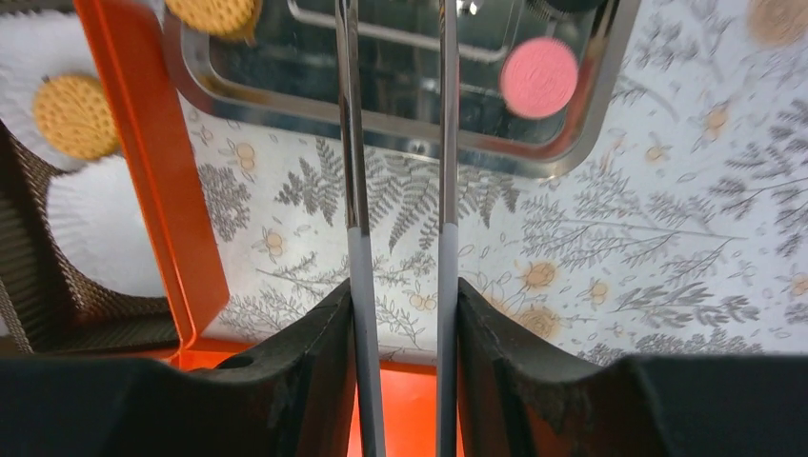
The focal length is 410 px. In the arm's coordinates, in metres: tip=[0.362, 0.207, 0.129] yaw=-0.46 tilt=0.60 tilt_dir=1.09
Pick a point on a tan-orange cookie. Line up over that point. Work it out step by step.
Tan-orange cookie: pixel (74, 121)
Spot straight below the gripper: (405, 208)
Error right in the image ~ -0.192 m
Error up in the image ~ 0.058 m
Image right, in the arm's axes = (cos(yaw), sin(yaw)) = (cos(-0.46), sin(-0.46)) = (0.896, -0.444)
Image up, in the arm's axes = (-sin(yaw), cos(yaw)) = (0.444, 0.896)
Move = error right * image right + error up * image up = -0.192 * (0.896, -0.444) + 0.058 * (0.444, 0.896) = (-0.146, 0.137) m
Target = tip + move = (0.362, 0.207) + (-0.146, 0.137) = (0.216, 0.344) m
Length of the move = sqrt((-0.146)**2 + 0.137**2) = 0.200 m
Lined up before the move (within 0.02 m)? 0.200 >= 0.02, so no
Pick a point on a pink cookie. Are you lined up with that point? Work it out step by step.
Pink cookie: pixel (539, 69)
Spot straight below the gripper: (405, 208)
Error right in the image ~ 0.079 m
Error up in the image ~ 0.085 m
Image right, in the arm's axes = (cos(yaw), sin(yaw)) = (cos(-0.46), sin(-0.46)) = (0.896, -0.444)
Image up, in the arm's axes = (-sin(yaw), cos(yaw)) = (0.444, 0.896)
Move = error right * image right + error up * image up = 0.079 * (0.896, -0.444) + 0.085 * (0.444, 0.896) = (0.109, 0.041) m
Target = tip + move = (0.362, 0.207) + (0.109, 0.041) = (0.471, 0.248) m
Length of the move = sqrt(0.109**2 + 0.041**2) = 0.116 m
Lined up (within 0.02 m)? 0.116 >= 0.02, so no
